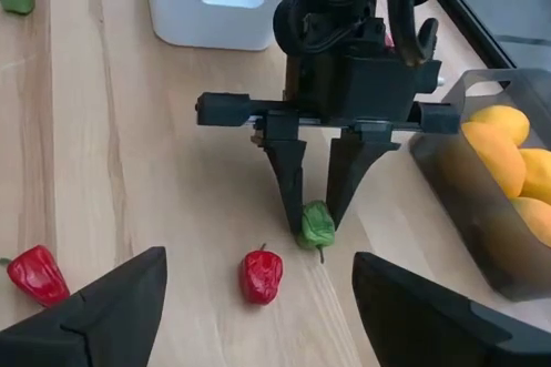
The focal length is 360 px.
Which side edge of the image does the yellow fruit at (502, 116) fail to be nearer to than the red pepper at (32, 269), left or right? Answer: left
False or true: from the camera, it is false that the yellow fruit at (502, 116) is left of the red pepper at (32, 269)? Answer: true
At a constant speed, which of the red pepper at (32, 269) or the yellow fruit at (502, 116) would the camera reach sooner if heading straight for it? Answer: the red pepper
